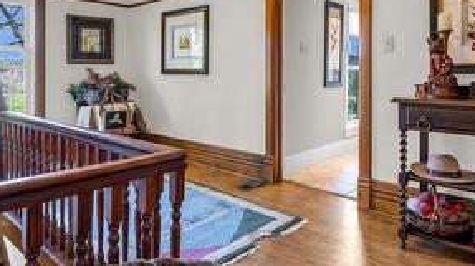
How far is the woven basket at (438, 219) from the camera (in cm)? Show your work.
Endpoints: (407, 220), (470, 220)
True size ≈ 37.5 cm
Size in the image = 470 - 407 = 63 px
Focal length ≈ 380 px
Depth = focal length × true size / size in the image = 380 × 37.5 / 63 = 226.2 cm
